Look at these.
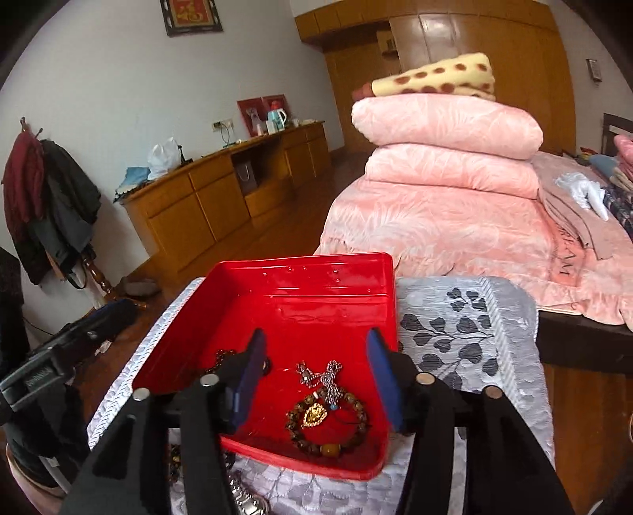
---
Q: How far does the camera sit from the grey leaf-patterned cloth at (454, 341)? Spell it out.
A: nine inches
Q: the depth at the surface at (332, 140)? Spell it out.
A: one hundred thirty-seven inches
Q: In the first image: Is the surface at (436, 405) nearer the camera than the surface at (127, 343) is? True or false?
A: true
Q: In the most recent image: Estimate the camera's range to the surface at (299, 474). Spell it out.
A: six inches
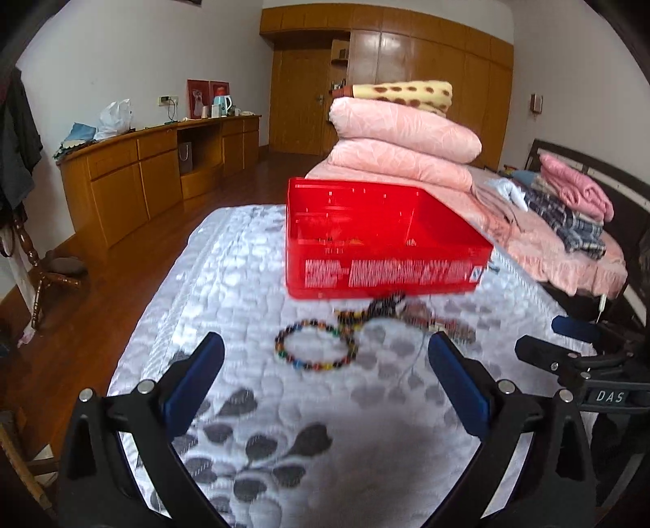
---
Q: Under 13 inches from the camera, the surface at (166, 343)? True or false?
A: true
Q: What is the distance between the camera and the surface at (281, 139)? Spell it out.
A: one hundred forty-eight inches
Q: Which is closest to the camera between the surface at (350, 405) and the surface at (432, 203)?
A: the surface at (350, 405)
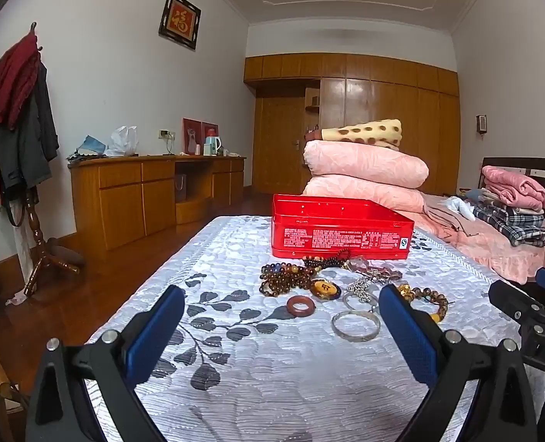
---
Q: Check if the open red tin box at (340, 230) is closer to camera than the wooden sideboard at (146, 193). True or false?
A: true
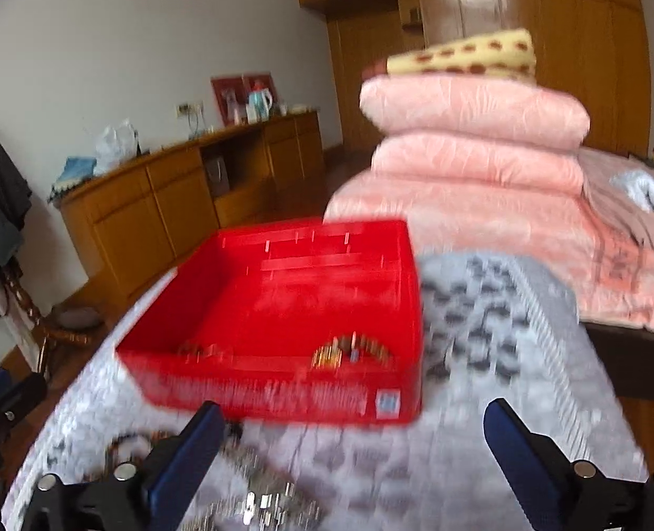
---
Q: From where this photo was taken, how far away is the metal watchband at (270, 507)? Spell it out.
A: six inches
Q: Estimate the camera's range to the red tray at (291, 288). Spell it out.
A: fifteen inches
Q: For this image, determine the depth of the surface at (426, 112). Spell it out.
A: thirty-one inches
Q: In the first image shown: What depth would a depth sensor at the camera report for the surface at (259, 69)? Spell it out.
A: eighty inches
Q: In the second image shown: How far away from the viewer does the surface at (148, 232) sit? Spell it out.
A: fifty inches
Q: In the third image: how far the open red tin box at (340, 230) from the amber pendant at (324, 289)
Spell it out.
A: five inches
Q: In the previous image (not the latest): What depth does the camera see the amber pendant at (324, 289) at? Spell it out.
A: eleven inches
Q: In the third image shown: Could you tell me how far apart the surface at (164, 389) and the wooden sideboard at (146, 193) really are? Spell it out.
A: sixty-nine inches
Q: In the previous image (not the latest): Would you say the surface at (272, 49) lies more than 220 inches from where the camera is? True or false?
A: false
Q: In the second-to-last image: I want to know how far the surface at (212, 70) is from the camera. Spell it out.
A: one hundred nine inches
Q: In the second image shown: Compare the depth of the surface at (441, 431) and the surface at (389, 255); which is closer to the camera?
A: the surface at (441, 431)
